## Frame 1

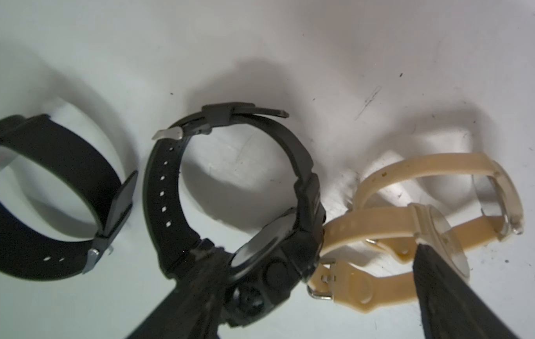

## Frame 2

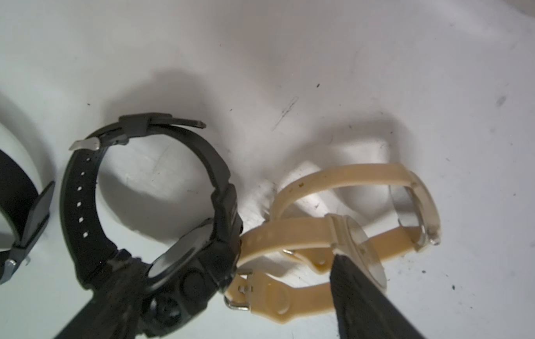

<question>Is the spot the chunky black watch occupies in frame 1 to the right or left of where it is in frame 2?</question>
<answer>Right</answer>
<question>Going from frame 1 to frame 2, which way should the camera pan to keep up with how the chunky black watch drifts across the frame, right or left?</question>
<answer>Left</answer>
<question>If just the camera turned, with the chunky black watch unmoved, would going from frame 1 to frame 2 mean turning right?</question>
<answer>Yes</answer>
